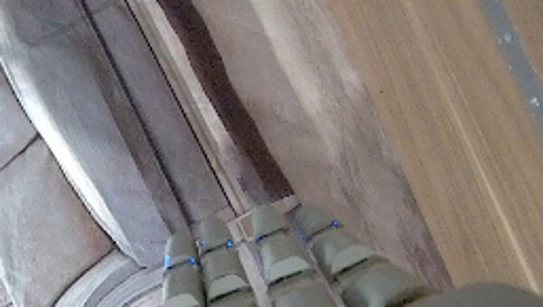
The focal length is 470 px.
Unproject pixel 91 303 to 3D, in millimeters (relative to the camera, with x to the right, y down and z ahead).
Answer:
(-218, 166, 525)

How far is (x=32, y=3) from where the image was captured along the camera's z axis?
0.578 metres

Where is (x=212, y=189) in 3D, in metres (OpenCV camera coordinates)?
(-0.070, 0.038, 0.539)

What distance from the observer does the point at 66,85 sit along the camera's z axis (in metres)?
0.547

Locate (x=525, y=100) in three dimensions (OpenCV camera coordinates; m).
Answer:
(0.143, -0.024, 0.333)

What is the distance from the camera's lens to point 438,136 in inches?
18.28

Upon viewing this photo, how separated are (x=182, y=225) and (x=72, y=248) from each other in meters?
0.148

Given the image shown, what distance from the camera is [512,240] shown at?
16.10 inches

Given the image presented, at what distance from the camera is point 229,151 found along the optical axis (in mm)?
555

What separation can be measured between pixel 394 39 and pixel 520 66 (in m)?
0.164

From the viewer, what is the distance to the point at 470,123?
40.6 centimetres

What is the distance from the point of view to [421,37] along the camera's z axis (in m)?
0.427

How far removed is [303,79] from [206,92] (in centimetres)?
11.3

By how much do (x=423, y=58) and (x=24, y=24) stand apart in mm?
451

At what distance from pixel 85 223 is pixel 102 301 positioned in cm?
9.1

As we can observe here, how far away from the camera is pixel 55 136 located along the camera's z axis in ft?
1.772

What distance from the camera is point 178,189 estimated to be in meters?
0.532
